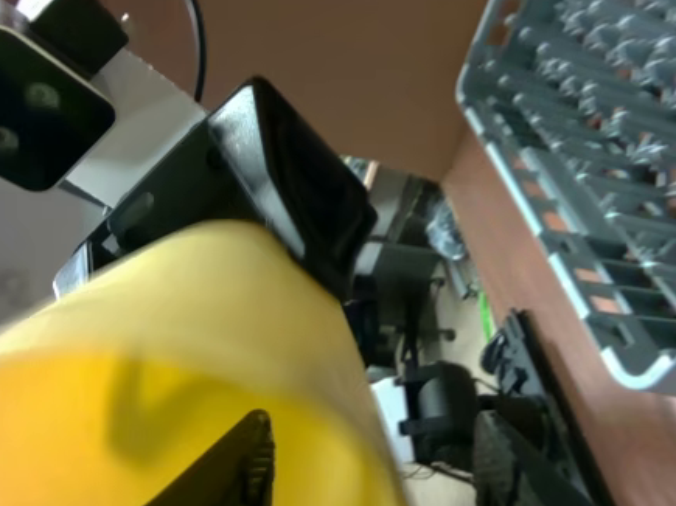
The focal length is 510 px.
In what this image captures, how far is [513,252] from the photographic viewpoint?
63.0 cm

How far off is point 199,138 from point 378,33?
0.61 meters

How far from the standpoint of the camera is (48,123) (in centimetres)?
16.2

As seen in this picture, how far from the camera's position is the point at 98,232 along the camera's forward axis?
196 millimetres

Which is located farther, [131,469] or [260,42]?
[260,42]

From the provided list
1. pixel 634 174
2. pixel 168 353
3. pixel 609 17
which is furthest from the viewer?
pixel 609 17

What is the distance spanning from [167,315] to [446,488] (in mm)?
423

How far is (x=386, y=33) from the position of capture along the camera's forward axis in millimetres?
702

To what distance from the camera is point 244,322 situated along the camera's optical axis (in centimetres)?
8.9

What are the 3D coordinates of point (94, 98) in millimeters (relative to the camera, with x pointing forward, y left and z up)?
(165, 77, 49)

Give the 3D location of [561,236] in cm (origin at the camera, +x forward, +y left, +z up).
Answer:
(40.3, -18.5, 1.3)

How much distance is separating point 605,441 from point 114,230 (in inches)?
17.04

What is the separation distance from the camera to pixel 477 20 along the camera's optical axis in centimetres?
69.4

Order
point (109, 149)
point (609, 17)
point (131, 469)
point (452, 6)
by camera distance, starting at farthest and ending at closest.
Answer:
1. point (452, 6)
2. point (609, 17)
3. point (109, 149)
4. point (131, 469)

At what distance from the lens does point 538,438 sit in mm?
458

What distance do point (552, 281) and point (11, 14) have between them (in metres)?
0.52

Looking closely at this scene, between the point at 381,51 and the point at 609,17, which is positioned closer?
the point at 609,17

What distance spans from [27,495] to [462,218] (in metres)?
0.75

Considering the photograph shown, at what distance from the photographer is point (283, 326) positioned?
0.09 metres

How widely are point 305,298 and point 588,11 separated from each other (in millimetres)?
509

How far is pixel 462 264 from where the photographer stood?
238.0 centimetres

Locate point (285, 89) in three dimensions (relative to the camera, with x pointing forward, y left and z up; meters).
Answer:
(0.737, 0.075, 0.238)

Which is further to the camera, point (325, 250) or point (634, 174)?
point (634, 174)
